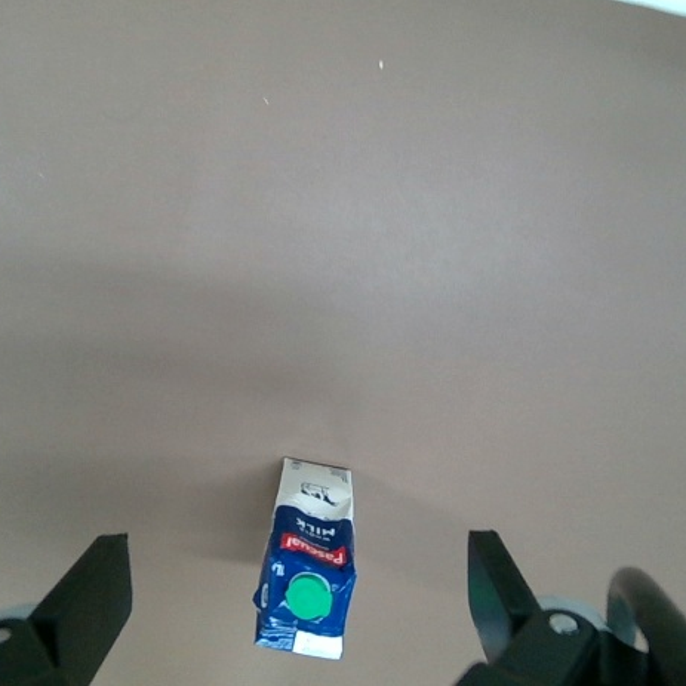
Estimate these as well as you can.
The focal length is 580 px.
gripper tip distance to the milk located at (308, 526): 34.7 centimeters
